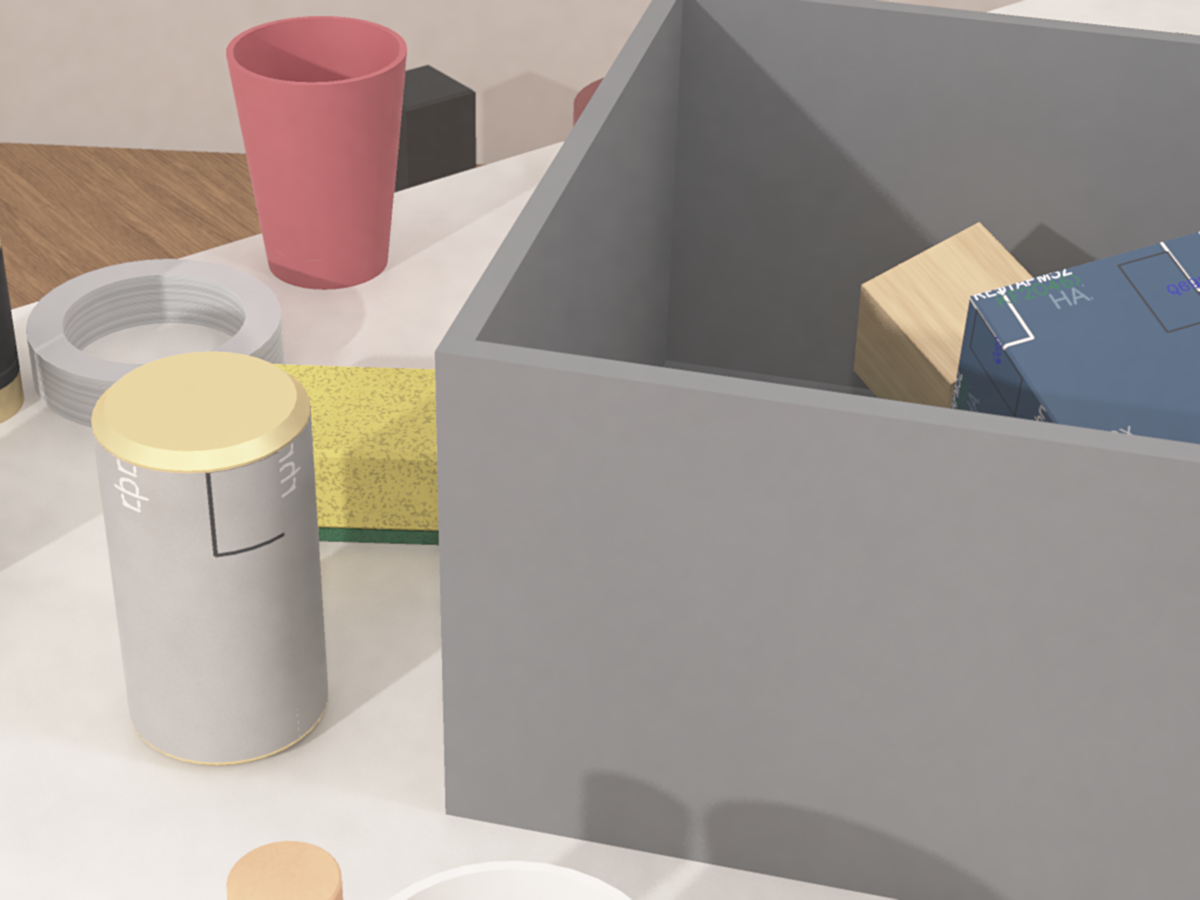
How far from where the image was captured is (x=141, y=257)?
294.9cm

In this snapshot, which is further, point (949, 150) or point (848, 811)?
point (949, 150)

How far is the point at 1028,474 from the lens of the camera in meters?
0.544

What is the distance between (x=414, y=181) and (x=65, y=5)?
2.652ft

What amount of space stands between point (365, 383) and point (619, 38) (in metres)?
2.382

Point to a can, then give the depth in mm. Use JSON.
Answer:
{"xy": [214, 554], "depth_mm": 627}

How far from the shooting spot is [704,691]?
60.8cm

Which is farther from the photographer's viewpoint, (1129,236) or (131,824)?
(1129,236)

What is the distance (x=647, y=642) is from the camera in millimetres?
604

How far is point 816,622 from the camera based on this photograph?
23.05 inches

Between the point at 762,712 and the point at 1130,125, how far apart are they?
312 millimetres

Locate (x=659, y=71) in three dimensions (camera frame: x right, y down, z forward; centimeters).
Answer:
(2.2, -14.2, 78.1)

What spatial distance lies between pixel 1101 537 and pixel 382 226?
47.5 centimetres

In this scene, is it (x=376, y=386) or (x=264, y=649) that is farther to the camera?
(x=376, y=386)

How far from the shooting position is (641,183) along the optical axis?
77.9 centimetres

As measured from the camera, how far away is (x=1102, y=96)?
2.583ft

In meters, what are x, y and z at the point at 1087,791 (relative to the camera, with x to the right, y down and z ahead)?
(0.139, 0.097, 0.594)

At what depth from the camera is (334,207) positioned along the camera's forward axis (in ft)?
3.018
